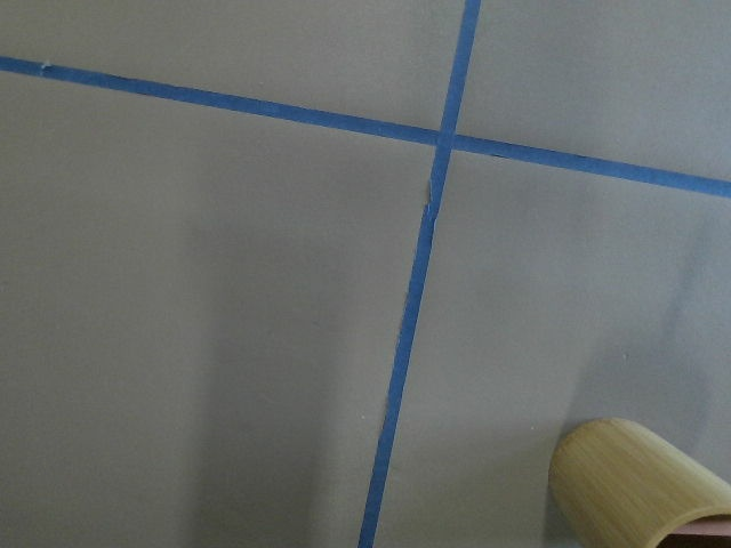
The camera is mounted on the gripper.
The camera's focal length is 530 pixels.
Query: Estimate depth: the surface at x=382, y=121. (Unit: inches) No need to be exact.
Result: approx. 14 inches
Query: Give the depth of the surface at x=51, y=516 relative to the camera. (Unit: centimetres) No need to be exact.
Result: approx. 38 centimetres
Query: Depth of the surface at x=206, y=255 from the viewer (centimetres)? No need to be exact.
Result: approx. 37 centimetres
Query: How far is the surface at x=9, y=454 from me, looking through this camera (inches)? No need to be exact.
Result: approx. 15 inches
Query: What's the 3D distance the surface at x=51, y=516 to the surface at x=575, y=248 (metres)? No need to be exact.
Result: approx. 0.41 metres
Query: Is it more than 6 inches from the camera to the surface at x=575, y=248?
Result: yes
